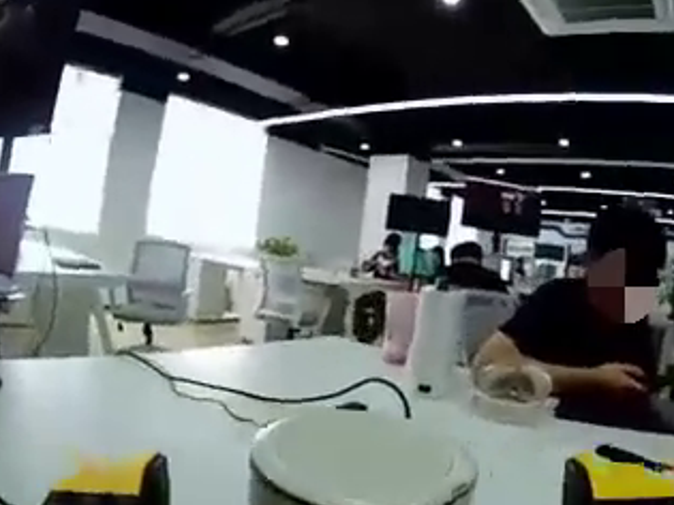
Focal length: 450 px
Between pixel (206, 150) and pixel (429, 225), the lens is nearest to pixel (429, 225).
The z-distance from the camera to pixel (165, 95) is 5.01m.
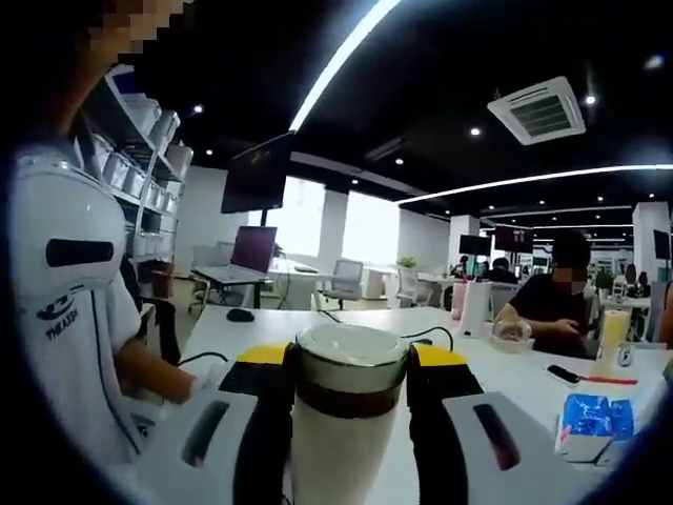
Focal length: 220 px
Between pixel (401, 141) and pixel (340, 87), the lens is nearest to pixel (340, 87).
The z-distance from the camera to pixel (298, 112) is 2.28m.
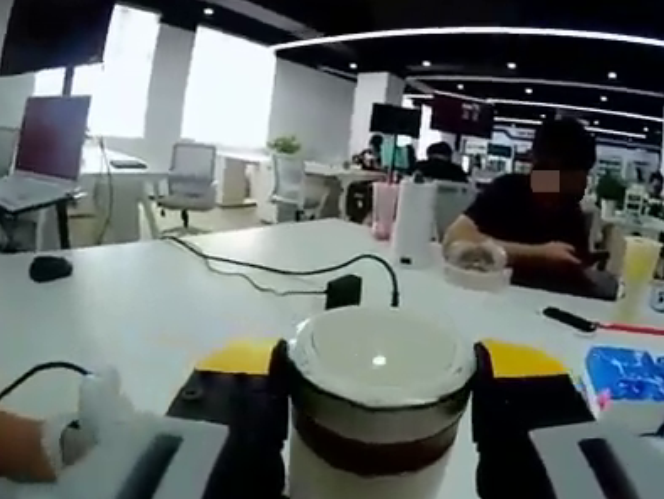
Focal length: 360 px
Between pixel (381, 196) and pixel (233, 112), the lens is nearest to pixel (381, 196).
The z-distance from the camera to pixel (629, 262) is 0.51m.
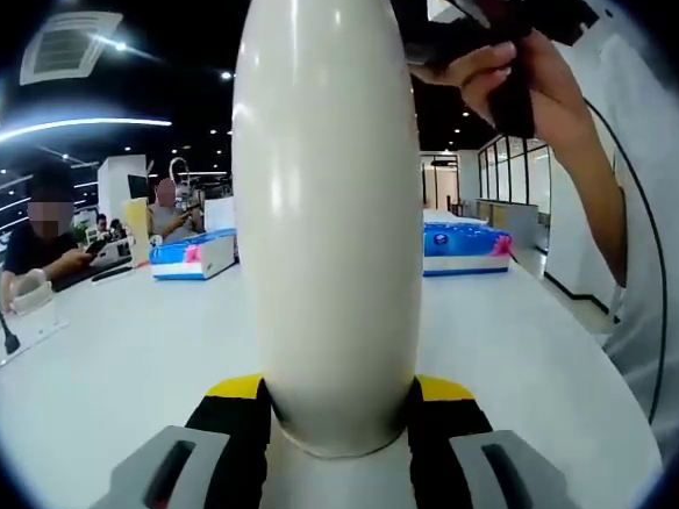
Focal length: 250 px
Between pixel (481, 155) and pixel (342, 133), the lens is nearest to pixel (342, 133).
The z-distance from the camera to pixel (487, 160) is 4.67m.
